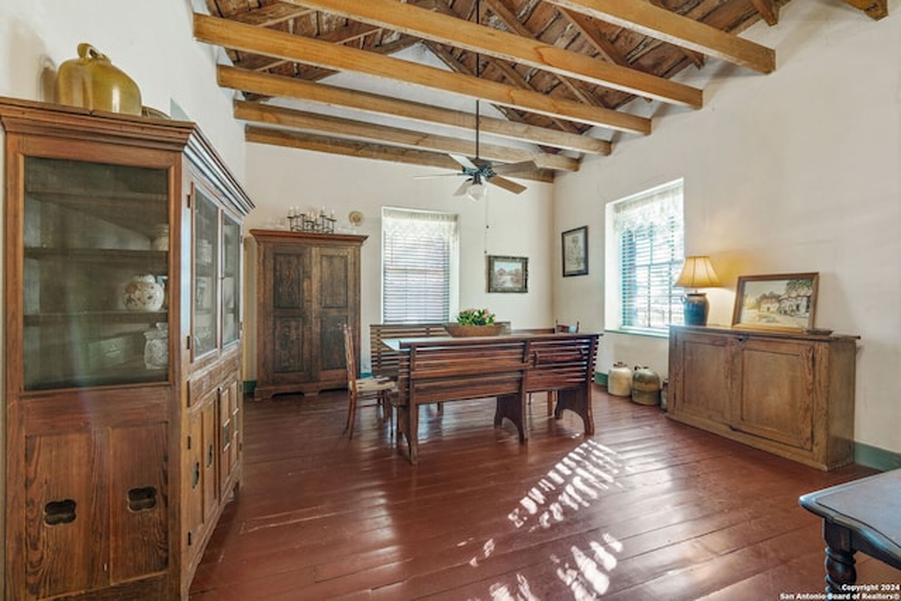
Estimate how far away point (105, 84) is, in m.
1.303
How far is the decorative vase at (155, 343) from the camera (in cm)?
137.6
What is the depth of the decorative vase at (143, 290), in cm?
135.4
